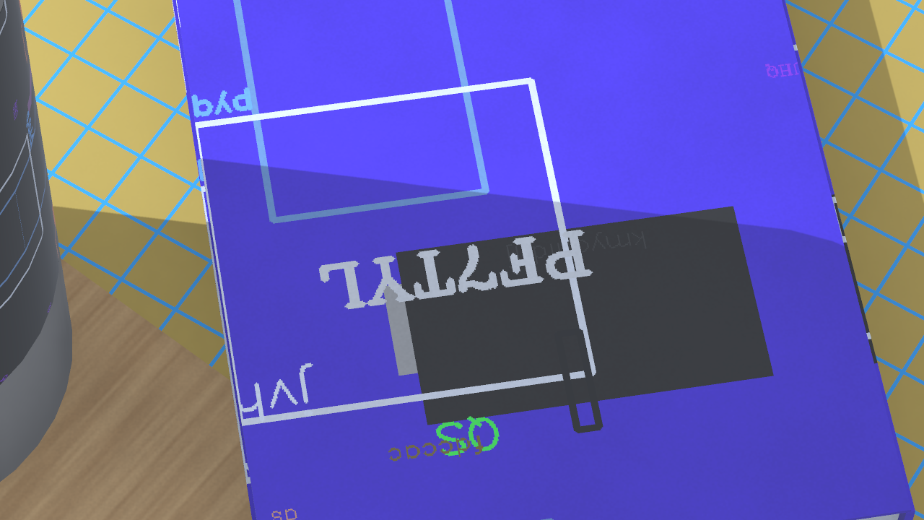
Relative to the camera, the surface at 40,82 sits at a depth of 86.4 centimetres.
The surface at 709,97 is at a depth of 83.0 centimetres.
The surface at 709,97 lies at a distance from the surface at 40,82 of about 16.0 centimetres.
